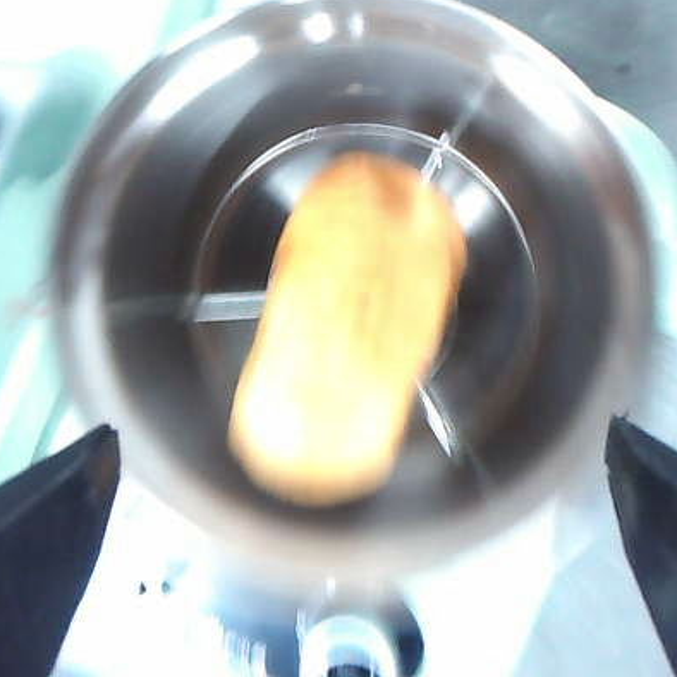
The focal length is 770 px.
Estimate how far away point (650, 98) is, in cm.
32.2
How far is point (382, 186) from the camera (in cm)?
20.7
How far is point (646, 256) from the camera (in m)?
0.18
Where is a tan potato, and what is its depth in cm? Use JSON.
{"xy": [344, 329], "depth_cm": 19.4}
